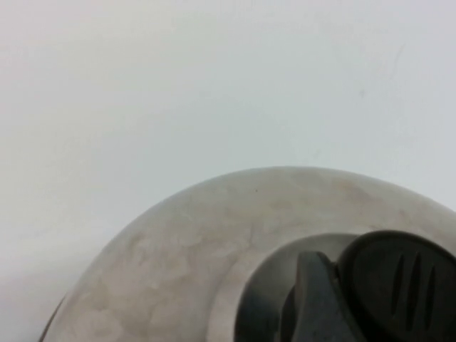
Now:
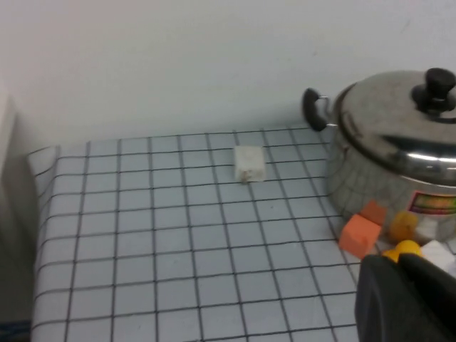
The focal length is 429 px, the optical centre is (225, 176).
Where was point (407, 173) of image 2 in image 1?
out of view
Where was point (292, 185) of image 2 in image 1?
out of view
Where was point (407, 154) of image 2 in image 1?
out of view
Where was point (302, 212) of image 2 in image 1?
out of view
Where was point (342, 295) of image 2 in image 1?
out of view
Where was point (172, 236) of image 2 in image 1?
out of view
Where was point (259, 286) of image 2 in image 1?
out of view
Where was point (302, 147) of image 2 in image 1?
out of view
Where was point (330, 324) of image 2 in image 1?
out of view
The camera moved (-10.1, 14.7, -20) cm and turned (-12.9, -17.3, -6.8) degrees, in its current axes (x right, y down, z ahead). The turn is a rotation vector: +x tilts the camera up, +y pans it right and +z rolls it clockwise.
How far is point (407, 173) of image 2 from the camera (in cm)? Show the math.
In image 1: out of view, so can't triangulate
Estimated depth ≈ 48.7 cm
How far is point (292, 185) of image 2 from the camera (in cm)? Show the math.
In image 1: out of view, so can't triangulate
Estimated depth ≈ 64.7 cm
